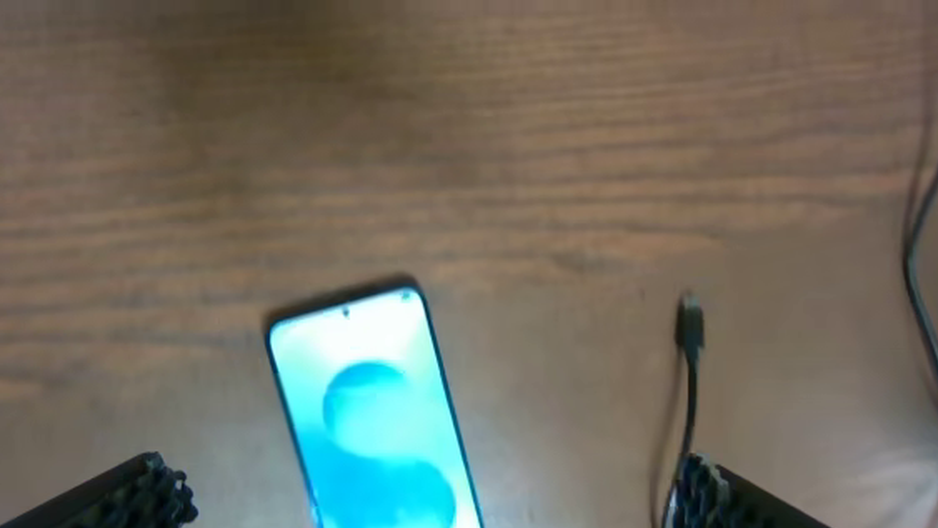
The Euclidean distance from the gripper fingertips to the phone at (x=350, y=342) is 15.5 centimetres.
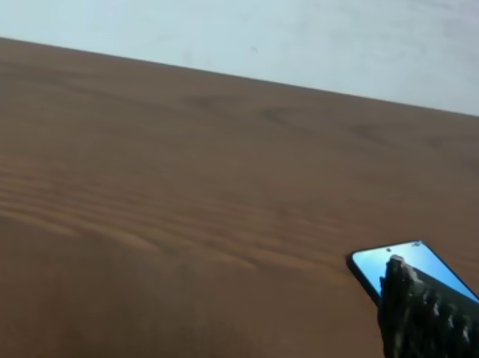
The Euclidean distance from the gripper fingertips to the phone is 27.7 centimetres.
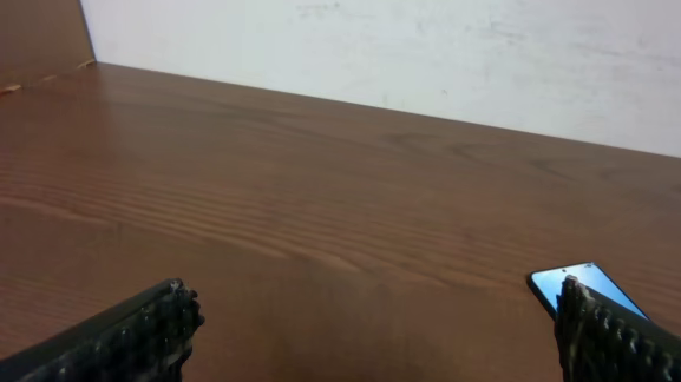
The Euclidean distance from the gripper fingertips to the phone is 27.7 centimetres.
